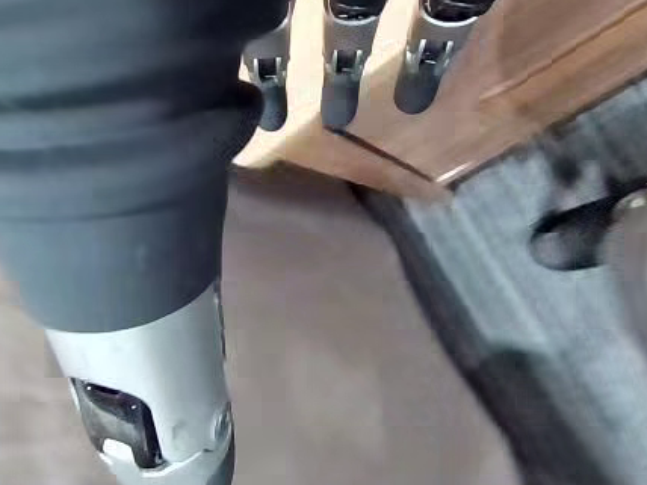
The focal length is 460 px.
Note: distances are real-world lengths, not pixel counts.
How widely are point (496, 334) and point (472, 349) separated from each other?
0.038 m

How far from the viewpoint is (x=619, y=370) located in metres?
0.594

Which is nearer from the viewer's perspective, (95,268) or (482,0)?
(95,268)

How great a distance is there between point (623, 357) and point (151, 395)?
2.155 ft

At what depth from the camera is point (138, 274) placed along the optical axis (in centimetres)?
6.3

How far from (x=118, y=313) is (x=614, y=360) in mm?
665

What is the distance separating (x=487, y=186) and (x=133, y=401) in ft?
2.129

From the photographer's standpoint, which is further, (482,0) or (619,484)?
(619,484)

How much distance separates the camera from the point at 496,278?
650 mm

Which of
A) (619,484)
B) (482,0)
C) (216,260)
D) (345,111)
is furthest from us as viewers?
(619,484)

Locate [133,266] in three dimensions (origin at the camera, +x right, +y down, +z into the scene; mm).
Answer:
(-27, 3, 62)

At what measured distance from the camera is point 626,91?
1.966ft

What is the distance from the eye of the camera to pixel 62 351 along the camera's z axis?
68 mm

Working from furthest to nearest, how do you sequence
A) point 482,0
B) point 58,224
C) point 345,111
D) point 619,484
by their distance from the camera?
point 619,484 > point 345,111 > point 482,0 > point 58,224

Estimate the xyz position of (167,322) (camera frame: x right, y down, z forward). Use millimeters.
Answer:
(-24, 12, 69)

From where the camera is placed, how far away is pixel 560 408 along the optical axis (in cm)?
61.3

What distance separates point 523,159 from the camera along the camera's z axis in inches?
25.31

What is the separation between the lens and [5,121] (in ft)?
0.160

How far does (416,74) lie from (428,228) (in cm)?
54.7

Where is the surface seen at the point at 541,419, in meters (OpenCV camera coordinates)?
(0.272, 0.222, 0.617)

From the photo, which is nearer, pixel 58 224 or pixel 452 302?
pixel 58 224

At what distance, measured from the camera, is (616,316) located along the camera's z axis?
600 mm

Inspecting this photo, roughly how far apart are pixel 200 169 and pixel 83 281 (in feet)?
0.074
